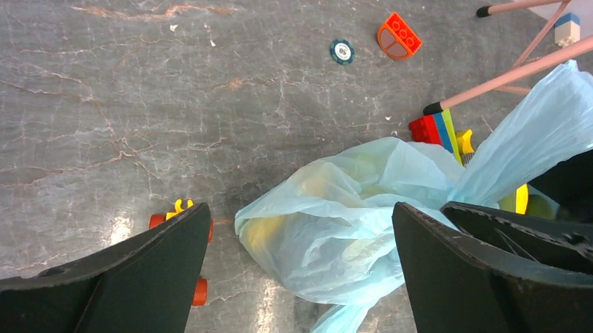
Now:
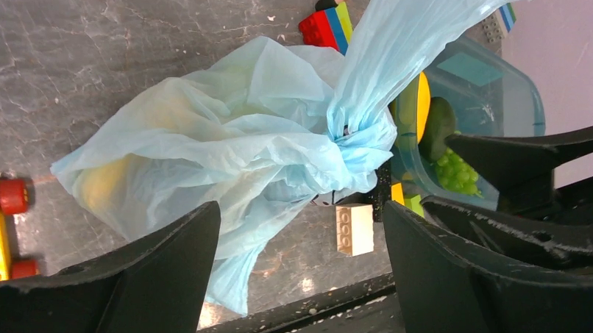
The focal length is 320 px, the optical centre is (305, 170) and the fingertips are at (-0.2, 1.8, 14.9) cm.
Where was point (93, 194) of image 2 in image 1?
[257, 236]
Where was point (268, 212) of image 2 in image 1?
[390, 271]
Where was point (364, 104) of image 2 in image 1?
[482, 195]
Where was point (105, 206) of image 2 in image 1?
[265, 247]
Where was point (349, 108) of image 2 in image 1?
[469, 197]
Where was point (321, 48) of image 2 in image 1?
[431, 145]
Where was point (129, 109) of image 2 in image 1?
[294, 180]
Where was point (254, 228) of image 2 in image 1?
[378, 281]
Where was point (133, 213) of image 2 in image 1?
[291, 253]
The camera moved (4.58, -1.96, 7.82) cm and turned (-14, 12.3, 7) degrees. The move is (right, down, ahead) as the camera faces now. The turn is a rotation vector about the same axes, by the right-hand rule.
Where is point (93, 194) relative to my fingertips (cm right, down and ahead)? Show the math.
Match in image 1: (257, 236)
Lens distortion: small
With the camera's turn undone = (257, 236) rotated by (14, -12.3, -7) degrees = (189, 168)
Shift in x = 189 − 93 = 96 px
Pixels from centre = 189 − 305 = -116 px
Depth = (focal length × move right − pixels from centre × move ahead) ÷ shift = (320 × 4.58 − (-116) × 7.82) ÷ 96 = (1465.6 − (-907.12)) ÷ 96 = 2372.72 ÷ 96 = 24.7 cm
Right of the camera ≈ -16.5 cm
Down from the camera ≈ 1.9 cm
Offset = (right, down, depth) − fingertips = (-16.5, 1.9, 24.7) − (-0.2, 1.8, 14.9) = (-16.3, 0.1, 9.8) cm
Between the fingers? no
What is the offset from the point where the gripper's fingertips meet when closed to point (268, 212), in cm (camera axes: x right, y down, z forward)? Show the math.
Match in image 1: (390, 271)
Lens distortion: small
With the camera's turn undone = (390, 271) rotated by (14, -12.3, -7) degrees = (323, 182)
Shift in x = 323 − 268 = 55 px
Pixels from centre = 323 − 305 = 18 px
Depth = (focal length × move right − pixels from centre × move ahead) ÷ shift = (320 × 4.58 − 18 × 7.82) ÷ 55 = (1465.6 − 140.76) ÷ 55 = 1324.84 ÷ 55 = 24.1 cm
Right of the camera = (x − centre x) × depth ÷ focal length = (268 − 305) × 24.1 ÷ 320 = -2.8 cm
Down from the camera = (y − centre y) × depth ÷ focal length = (212 − 170) × 24.1 ÷ 320 = 3.2 cm
Offset = (right, down, depth) − fingertips = (-2.8, 3.2, 24.1) − (-0.2, 1.8, 14.9) = (-2.6, 1.4, 9.2) cm
Between the fingers? no
